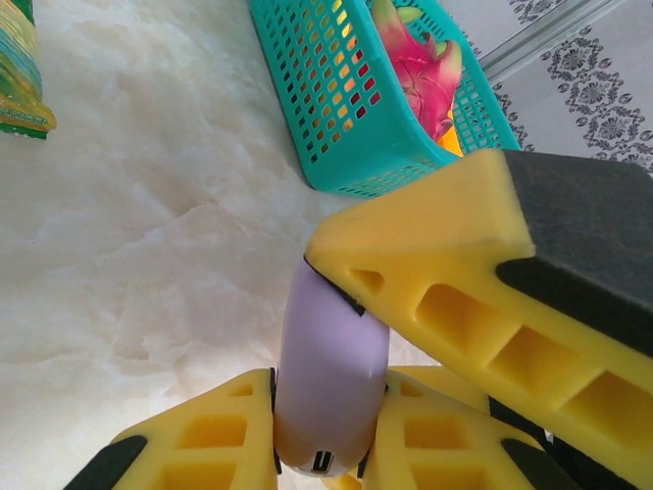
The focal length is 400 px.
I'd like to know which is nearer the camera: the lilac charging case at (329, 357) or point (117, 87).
The lilac charging case at (329, 357).
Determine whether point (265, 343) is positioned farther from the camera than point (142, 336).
Yes.
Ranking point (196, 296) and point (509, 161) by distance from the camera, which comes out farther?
Point (196, 296).
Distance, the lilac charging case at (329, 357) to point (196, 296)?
About 15 centimeters.
